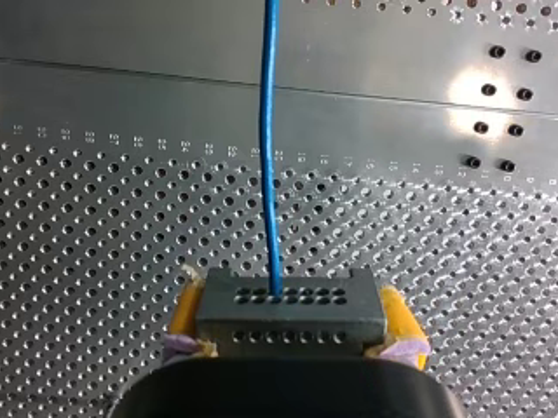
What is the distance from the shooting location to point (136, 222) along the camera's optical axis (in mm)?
467

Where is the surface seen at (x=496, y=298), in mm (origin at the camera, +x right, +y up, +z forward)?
(203, -84, 488)

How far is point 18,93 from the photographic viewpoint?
1.433 ft

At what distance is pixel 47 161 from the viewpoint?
0.45m

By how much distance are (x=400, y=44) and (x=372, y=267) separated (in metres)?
0.19

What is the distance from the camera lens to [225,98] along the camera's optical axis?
1.436 feet

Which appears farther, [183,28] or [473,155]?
[473,155]

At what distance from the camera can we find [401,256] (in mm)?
479

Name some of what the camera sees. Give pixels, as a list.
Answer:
- cable [269,155]

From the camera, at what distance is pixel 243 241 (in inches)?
18.61

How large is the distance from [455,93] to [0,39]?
369 millimetres

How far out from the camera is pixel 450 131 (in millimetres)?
445

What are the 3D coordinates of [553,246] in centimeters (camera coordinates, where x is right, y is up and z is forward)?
(24.8, -3.4, 47.3)

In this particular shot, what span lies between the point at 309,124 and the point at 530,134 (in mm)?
187

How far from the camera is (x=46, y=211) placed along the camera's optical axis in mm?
465

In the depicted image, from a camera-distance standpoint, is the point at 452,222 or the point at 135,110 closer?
the point at 135,110

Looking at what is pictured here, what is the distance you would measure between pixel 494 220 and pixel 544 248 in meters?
0.06
